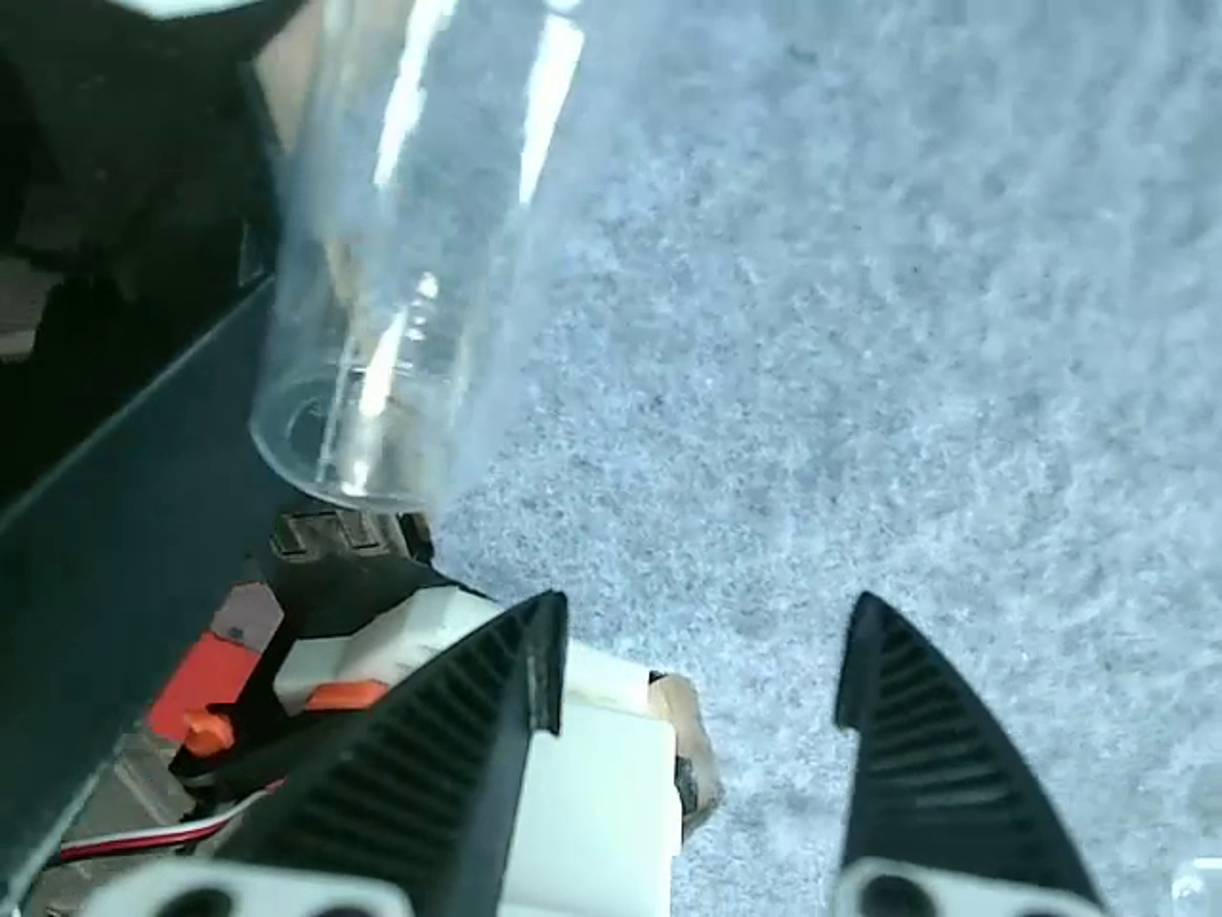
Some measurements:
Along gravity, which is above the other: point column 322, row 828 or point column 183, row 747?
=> point column 322, row 828
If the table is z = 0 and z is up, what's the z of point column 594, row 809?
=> approx. 3.2 centimeters
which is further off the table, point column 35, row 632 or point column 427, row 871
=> point column 427, row 871
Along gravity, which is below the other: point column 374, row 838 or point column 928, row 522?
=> point column 928, row 522
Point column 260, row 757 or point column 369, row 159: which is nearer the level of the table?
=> point column 369, row 159
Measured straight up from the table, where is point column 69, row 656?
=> approx. 7.8 centimeters
